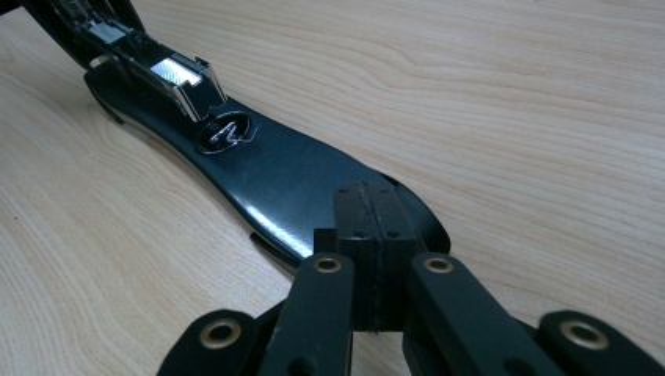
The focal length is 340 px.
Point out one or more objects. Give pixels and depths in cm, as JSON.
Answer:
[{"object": "round metal anvil", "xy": [223, 132], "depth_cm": 16.5}, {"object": "metal staple magazine", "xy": [178, 80], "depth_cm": 15.4}]

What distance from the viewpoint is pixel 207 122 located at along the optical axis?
0.170 m

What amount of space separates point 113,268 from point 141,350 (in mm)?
40

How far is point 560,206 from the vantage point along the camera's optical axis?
0.419 feet

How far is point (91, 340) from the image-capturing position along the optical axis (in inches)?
4.76

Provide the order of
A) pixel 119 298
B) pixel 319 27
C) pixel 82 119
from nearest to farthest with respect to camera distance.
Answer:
pixel 119 298 < pixel 82 119 < pixel 319 27

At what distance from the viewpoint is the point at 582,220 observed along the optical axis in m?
0.123

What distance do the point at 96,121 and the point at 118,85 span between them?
2.9 centimetres

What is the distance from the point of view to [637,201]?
124 mm

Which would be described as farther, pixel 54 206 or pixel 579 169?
pixel 54 206

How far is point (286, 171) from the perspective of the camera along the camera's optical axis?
14.0 cm

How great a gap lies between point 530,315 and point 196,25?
0.298 m

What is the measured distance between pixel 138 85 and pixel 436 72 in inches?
6.60

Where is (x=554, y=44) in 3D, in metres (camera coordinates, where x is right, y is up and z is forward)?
(0.126, 0.081, 0.191)

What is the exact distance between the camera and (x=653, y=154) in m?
0.136

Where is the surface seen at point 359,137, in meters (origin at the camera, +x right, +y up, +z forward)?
(0.014, 0.025, 0.167)

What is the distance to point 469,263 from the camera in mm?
118

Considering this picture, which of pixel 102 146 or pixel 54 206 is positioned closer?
pixel 54 206
